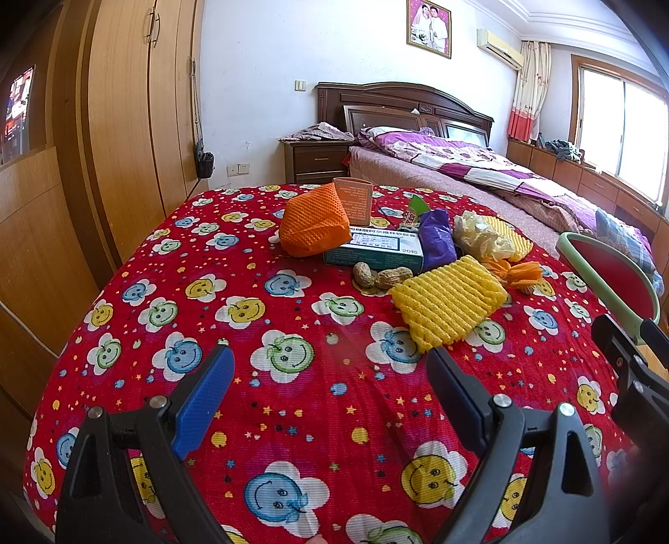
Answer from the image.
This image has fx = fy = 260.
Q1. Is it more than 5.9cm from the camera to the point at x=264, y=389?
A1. Yes.

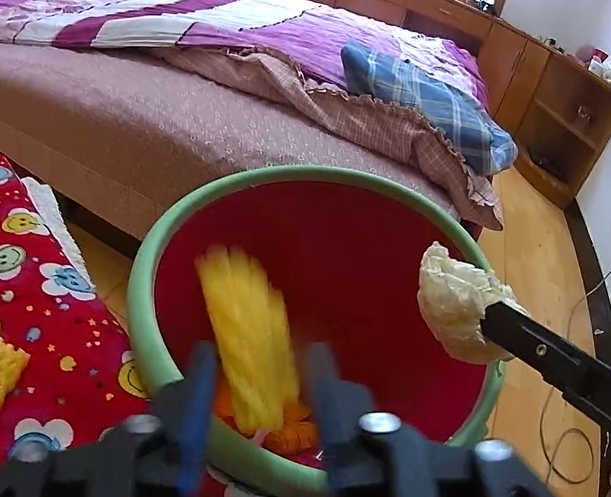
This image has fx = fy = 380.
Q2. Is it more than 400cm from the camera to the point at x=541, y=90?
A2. No.

